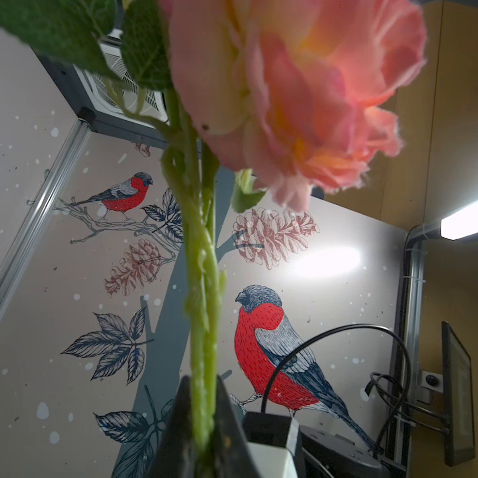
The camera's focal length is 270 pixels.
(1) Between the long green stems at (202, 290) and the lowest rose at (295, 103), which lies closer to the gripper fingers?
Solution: The long green stems
